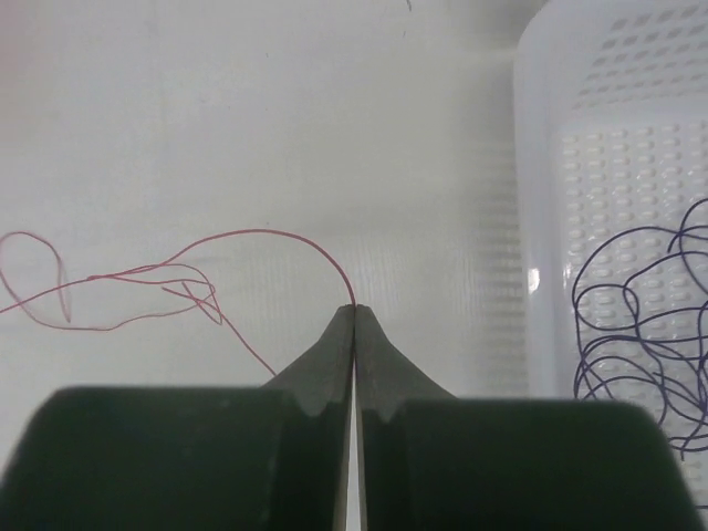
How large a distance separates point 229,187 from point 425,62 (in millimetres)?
182

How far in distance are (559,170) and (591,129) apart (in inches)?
1.37

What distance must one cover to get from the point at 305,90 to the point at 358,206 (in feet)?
0.34

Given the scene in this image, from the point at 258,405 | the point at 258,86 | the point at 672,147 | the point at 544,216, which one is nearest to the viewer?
the point at 258,405

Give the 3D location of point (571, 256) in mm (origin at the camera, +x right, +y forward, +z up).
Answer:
(151, 301, 11)

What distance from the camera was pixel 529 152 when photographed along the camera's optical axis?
0.22 m

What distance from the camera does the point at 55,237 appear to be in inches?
15.15

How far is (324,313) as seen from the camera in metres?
0.34

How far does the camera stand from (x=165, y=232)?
14.33 inches

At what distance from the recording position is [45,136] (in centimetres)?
38.8

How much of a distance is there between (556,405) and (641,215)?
0.32 meters

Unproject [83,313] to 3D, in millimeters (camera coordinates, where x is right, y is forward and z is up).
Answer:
(-241, 379, -37)

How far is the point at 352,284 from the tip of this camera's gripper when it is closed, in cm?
18.5

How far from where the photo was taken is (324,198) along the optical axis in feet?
1.11

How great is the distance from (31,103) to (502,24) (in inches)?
16.26

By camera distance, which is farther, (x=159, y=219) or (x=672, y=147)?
(x=159, y=219)

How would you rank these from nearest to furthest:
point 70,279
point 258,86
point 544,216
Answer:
point 544,216 < point 258,86 < point 70,279

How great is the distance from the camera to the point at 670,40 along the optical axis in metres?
0.25

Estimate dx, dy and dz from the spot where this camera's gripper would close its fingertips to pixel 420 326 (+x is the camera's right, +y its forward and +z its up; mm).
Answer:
(51, 176, -24)

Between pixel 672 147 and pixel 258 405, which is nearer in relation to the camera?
pixel 258 405

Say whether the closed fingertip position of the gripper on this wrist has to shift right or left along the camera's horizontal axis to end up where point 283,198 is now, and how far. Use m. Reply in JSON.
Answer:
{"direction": "left", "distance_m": 0.056}

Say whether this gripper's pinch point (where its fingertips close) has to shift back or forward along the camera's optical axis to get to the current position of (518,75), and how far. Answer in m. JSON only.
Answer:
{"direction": "forward", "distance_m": 0.068}

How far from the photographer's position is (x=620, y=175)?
0.29m

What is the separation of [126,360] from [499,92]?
0.37 metres

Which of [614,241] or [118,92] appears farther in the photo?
[118,92]

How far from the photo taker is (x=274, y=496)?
0.03 metres

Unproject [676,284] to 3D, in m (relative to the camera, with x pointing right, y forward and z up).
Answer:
(0.217, 0.288, -0.009)
